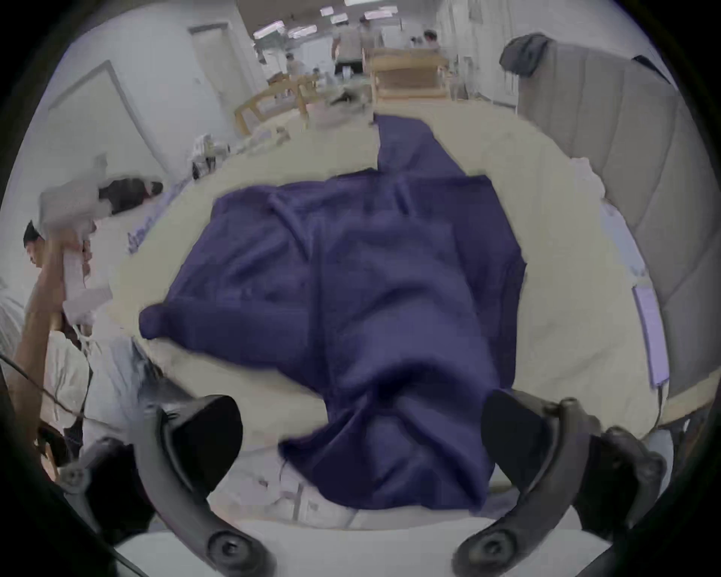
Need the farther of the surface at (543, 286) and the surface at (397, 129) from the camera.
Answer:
The surface at (397, 129).
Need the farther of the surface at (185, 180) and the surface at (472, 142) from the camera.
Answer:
The surface at (185, 180).
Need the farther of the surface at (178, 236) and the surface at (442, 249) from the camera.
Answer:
The surface at (178, 236).
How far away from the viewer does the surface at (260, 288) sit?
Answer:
~258 mm.
